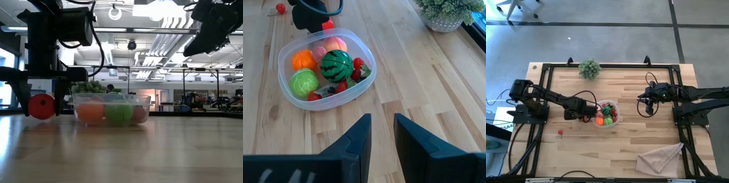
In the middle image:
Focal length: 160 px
Give the depth of the striped green melon seen at x=336, y=64 relative to the camera. Answer in centimetres. A rough figure will do.

28

Quick one: the point at x=362, y=173 nearer the lens than the green leafy ball seen at x=304, y=81?

Yes

How far away from the viewer does the point at x=465, y=11 sit in centimetres? A rough figure will do.

34

Compared with the point at x=464, y=20, is the point at x=431, y=170 farther from the camera?

No

which is nearer, the point at x=254, y=134 or the point at x=426, y=135

point at x=426, y=135

How far off is the point at x=317, y=130 from whoever took this picture in centimetres? A rough figure will do.

28

How much distance lies between the point at x=464, y=20 and the striped green melon seen at x=336, y=64, point to point in centimetres? A rough figure will do.

30

